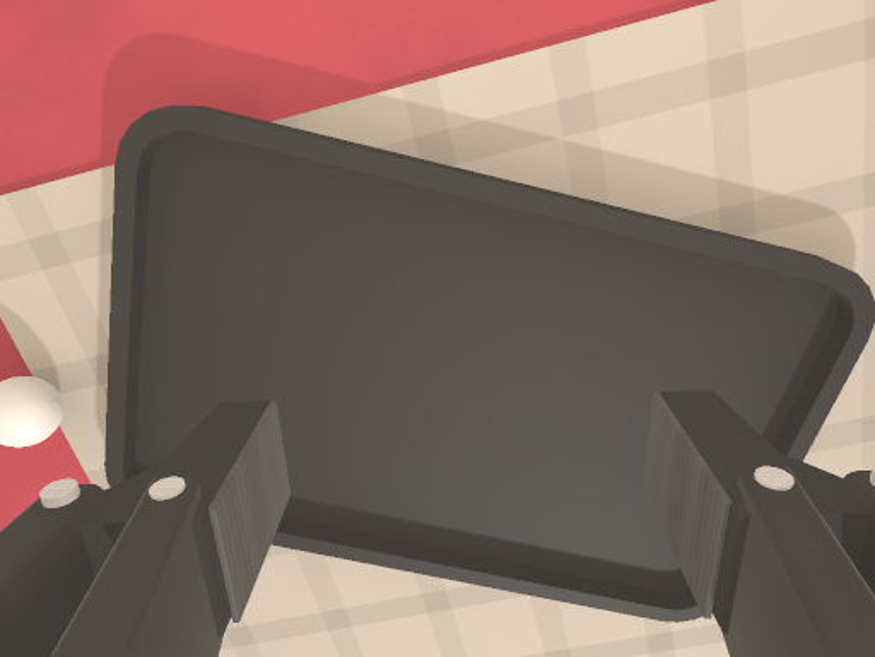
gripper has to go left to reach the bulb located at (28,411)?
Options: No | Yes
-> Yes
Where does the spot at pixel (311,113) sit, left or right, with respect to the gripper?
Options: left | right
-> left
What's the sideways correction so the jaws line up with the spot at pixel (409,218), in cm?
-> 1.7 cm left.
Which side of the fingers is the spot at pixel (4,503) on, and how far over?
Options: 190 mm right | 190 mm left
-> 190 mm left
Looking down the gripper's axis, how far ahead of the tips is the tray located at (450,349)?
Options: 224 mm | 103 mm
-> 103 mm
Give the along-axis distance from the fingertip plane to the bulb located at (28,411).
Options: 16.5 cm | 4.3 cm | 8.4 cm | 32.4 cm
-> 8.4 cm
